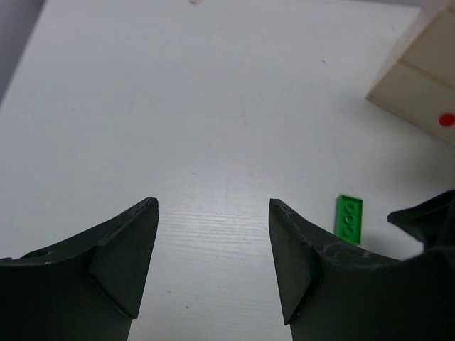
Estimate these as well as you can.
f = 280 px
How far is it, along the gripper's heading, from the fingertips to the dark green two-by-two brick (cm)? Answer in JSON.
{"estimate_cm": 10.2}
Relative to the gripper, how far over to the left or right is the dark green two-by-two brick (cm)? Answer in JSON. Use signs: + is right.
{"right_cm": 17.3}
